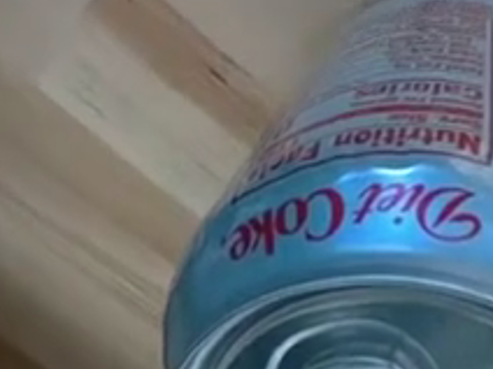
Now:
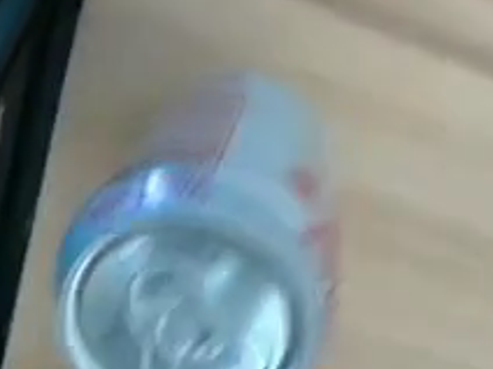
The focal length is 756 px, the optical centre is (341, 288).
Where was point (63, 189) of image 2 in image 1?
out of view
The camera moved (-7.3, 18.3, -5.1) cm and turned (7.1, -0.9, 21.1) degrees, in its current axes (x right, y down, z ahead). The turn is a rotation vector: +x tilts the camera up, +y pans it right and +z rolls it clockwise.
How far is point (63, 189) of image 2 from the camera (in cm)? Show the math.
Match in image 1: out of view, so can't triangulate
Estimated depth ≈ 27.6 cm
